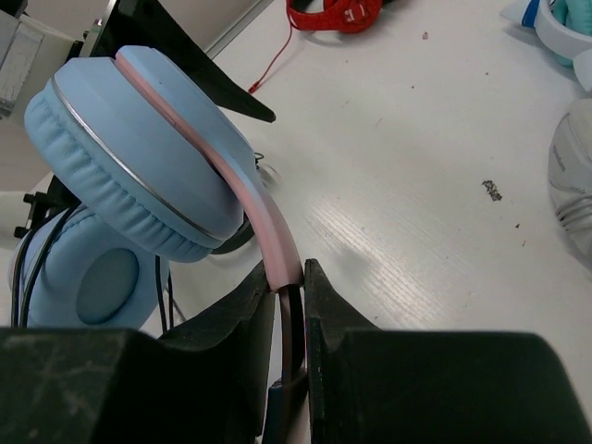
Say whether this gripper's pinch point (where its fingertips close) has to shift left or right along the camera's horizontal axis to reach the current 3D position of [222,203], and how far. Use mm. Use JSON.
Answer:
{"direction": "left", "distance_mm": 22}

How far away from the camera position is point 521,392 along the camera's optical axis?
3.0 centimetres

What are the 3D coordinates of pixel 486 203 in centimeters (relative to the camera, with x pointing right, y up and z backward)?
(20.4, 1.7, -40.5)

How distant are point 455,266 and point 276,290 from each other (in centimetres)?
32.7

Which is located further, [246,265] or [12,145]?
[12,145]

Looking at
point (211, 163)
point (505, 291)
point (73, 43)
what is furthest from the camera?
point (505, 291)

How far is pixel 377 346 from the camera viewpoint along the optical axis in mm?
33

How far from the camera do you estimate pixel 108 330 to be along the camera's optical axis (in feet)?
0.11

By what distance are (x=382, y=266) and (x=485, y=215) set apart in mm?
126

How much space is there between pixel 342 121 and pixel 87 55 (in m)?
0.37

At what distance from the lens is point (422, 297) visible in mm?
392

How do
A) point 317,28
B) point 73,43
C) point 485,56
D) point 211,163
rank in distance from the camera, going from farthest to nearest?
point 317,28
point 485,56
point 73,43
point 211,163

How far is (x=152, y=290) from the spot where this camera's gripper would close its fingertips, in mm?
108

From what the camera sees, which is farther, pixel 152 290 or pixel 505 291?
pixel 505 291

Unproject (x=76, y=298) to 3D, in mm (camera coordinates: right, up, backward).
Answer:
(-115, -40, -181)

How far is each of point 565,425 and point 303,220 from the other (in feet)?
1.49

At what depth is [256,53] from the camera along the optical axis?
64.8cm

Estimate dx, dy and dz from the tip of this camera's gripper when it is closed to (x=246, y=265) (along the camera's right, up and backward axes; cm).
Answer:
(-7.1, -4.3, -33.9)

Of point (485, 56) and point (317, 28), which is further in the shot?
point (317, 28)

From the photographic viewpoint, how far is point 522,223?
1.258 ft

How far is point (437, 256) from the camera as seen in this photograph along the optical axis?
40.2cm

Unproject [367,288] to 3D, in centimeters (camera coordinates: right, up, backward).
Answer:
(7.3, -7.9, -41.8)

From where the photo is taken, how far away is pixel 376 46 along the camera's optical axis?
1.809 feet

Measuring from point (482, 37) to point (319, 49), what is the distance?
243mm

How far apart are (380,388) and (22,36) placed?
20.9 centimetres

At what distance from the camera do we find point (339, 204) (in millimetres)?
472

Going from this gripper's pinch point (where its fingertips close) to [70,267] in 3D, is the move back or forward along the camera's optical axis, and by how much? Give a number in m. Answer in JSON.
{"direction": "forward", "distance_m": 0.020}
